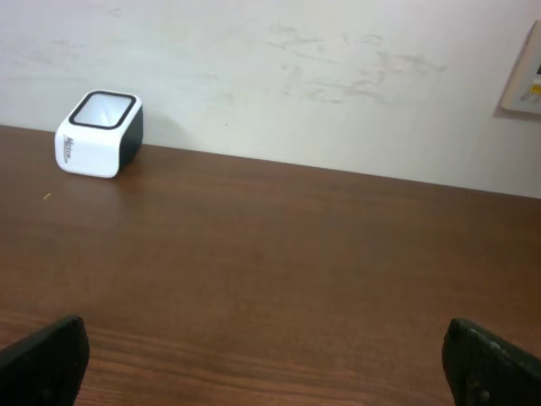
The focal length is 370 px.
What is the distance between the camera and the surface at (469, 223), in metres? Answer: The camera is 0.535 meters from the surface at (469, 223).
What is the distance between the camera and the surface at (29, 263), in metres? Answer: The camera is 0.342 meters from the surface at (29, 263).
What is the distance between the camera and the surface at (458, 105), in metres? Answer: The camera is 0.577 meters from the surface at (458, 105).
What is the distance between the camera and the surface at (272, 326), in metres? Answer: The camera is 0.317 meters from the surface at (272, 326).
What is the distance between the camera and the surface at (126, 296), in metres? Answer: The camera is 0.323 meters from the surface at (126, 296).
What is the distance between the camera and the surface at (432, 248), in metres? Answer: The camera is 0.462 meters from the surface at (432, 248).
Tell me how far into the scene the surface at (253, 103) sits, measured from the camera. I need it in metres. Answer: Looks like 0.587 meters.
